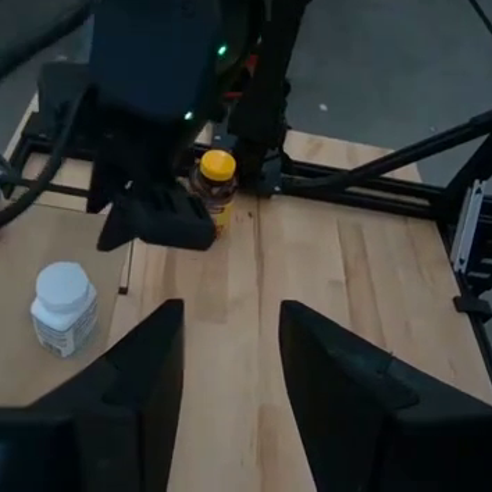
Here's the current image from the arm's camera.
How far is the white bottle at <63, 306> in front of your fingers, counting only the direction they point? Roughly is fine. 0.21 metres
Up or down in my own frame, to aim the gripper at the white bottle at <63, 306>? down
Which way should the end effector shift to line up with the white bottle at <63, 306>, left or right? left
